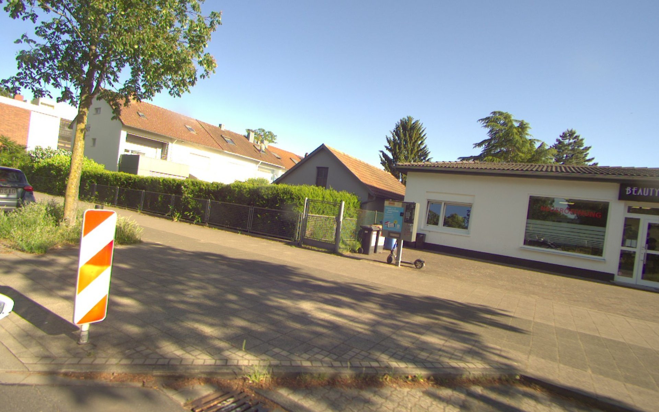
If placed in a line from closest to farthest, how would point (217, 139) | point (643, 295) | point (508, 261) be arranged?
point (643, 295) < point (508, 261) < point (217, 139)

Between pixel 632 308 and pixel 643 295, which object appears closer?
pixel 632 308

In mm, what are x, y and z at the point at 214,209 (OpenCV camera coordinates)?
(-4908, -234, 14259)

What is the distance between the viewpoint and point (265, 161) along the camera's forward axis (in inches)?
1578

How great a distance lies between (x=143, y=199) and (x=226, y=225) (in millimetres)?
5977

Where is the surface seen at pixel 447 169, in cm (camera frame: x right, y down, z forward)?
(461, -175, 1337)

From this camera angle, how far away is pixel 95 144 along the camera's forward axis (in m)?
30.0

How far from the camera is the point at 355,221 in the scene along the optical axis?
1515 centimetres

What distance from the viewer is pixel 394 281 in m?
7.64

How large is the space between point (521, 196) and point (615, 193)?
8.68ft

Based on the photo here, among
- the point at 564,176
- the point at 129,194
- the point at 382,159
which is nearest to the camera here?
the point at 564,176

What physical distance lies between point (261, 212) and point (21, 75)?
26.7 feet

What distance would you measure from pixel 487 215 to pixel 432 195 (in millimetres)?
2256

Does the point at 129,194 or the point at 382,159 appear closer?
the point at 129,194

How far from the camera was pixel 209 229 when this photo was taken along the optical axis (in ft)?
44.7

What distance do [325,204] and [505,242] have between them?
6.98 metres

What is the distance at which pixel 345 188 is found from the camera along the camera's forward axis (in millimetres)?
16321

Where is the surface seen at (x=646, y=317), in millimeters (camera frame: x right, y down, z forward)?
(6560, 2046, 7039)

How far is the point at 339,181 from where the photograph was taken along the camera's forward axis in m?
16.5

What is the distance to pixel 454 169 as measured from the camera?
13209mm

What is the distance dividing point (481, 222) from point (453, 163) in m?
3.82

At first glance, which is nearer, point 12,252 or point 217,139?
point 12,252

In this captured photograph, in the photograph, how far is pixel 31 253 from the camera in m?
6.24
